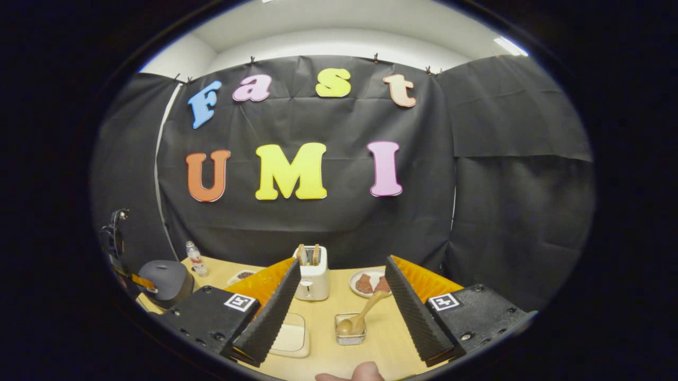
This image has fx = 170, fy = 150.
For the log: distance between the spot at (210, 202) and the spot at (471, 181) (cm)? 146.8 cm
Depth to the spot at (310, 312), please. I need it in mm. 428 mm
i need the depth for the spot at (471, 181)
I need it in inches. 30.0 in
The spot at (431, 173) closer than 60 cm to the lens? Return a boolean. false
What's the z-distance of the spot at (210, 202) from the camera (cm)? 73.1 cm
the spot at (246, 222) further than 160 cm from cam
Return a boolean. false
